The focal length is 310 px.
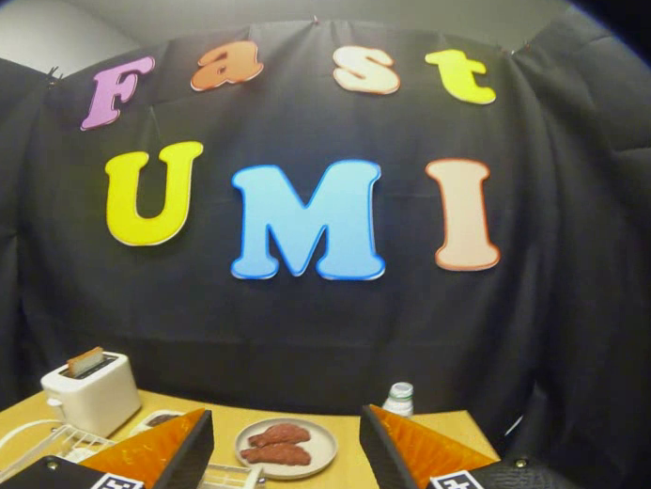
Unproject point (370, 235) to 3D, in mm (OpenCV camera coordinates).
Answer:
(99, -24, 672)

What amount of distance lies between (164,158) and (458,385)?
3.267 feet

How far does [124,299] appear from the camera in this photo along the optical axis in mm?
669

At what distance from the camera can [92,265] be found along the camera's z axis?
26.57 inches

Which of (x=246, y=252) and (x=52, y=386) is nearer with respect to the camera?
(x=52, y=386)

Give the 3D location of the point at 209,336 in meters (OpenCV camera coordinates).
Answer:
(-0.273, 0.245, 0.663)

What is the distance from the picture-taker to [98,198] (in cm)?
68.8

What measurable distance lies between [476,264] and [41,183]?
1.325 m

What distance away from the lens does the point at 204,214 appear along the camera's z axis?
2.244 feet

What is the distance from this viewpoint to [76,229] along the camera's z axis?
0.682 m

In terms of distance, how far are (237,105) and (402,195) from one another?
0.485 m

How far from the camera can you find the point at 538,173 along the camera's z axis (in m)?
0.666

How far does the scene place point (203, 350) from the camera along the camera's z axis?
66.1cm

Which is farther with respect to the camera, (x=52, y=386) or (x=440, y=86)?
(x=440, y=86)

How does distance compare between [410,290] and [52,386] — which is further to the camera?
[410,290]

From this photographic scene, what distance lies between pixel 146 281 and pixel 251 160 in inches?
16.93

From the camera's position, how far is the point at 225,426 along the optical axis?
0.535 metres
